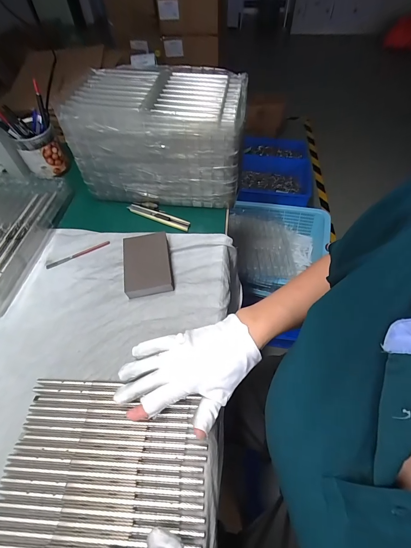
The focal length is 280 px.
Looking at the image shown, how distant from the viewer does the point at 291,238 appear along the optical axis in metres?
0.88

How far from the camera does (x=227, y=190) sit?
483 mm

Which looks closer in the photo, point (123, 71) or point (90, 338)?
point (90, 338)

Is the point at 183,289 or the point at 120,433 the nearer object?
the point at 120,433

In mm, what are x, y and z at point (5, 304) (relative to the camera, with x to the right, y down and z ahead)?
(-299, 45, 418)

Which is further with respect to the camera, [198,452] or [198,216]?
[198,216]

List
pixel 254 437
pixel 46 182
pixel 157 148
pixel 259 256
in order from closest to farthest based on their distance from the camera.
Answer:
pixel 157 148 < pixel 254 437 < pixel 46 182 < pixel 259 256

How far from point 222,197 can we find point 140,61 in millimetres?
916

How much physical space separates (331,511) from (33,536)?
28.1 centimetres

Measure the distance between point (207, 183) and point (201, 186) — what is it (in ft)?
0.04

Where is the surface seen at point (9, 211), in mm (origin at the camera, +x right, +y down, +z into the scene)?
(-347, -111, 492)

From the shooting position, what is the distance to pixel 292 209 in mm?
883

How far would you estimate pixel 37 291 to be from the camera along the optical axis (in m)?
0.43

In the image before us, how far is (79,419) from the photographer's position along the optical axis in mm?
327

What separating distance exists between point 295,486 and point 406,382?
5.18 inches

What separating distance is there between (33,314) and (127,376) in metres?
0.19

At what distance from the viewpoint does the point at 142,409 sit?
12.00 inches

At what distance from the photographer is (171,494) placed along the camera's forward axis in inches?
11.15

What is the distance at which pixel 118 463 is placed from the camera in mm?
300

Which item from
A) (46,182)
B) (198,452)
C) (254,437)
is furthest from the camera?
(46,182)

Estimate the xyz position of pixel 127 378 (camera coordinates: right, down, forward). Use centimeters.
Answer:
(-9.3, 12.4, 33.2)

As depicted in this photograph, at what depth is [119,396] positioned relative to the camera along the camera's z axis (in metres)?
0.32

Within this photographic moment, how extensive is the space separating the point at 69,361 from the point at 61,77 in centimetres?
101.4
